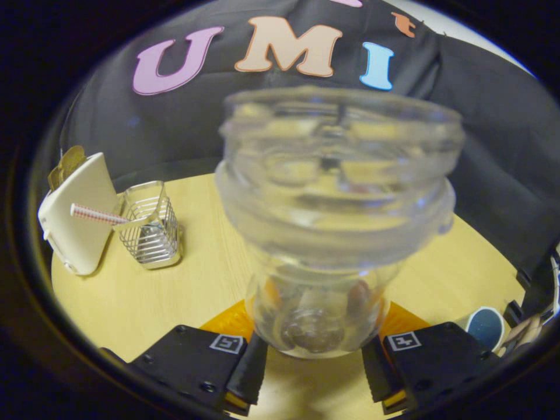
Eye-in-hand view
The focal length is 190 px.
Q1. What depth would a depth sensor at the camera report for the point at 231,263 (centimetres)? Digits only.
A1. 24.3

Q2. Can you tell how far the point at 211,224 is from the camera (centimetres)? Digits only.
A2. 30.8

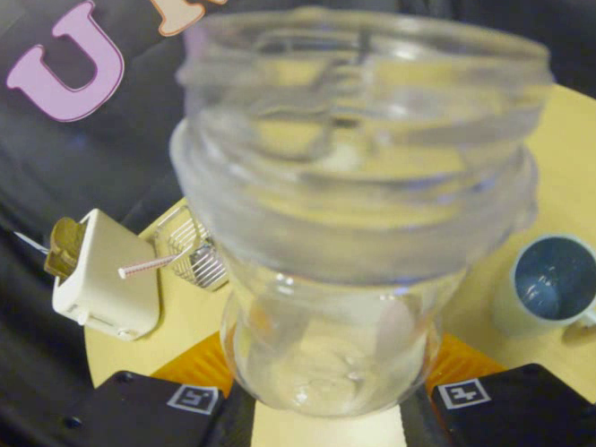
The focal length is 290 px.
Q3. What depth would a depth sensor at the camera report for the point at 120,333 (centimetres)? Digits only.
A3. 36.5

Q4. Can you tell how far the point at 108,251 is from the camera (centimetres)? Digits only.
A4. 38.3

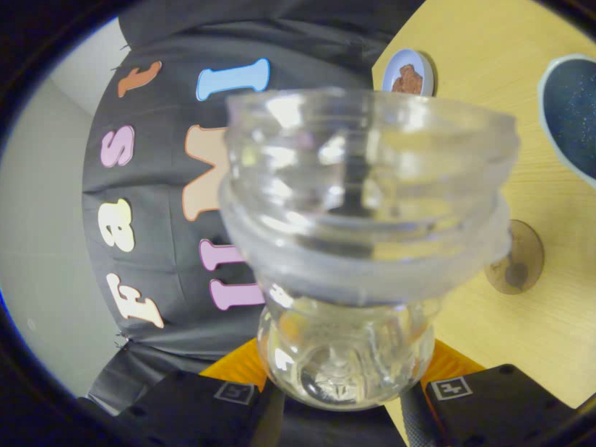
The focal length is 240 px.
Q5. What depth would a depth sensor at the camera report for the point at 173,235 (centimetres)? Digits only.
A5. 75.8

Q6. Can you tell how far the point at 176,210 is from the camera (centimetres)? Digits only.
A6. 74.8

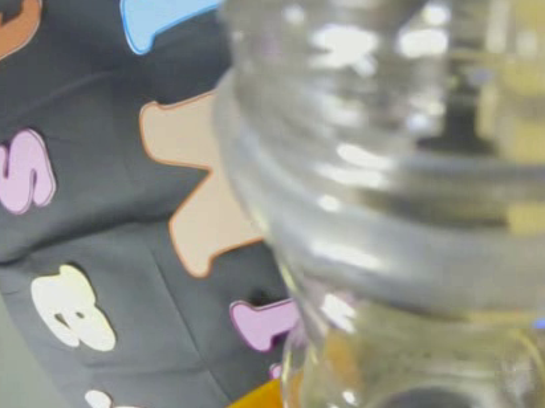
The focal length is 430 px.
Q7. What depth would a depth sensor at the camera report for the point at 122,167 (centimetres)? Digits only.
A7. 83.9

Q8. Can you tell how far the point at 149,265 is from the camera (centimetres)? Digits only.
A8. 83.3

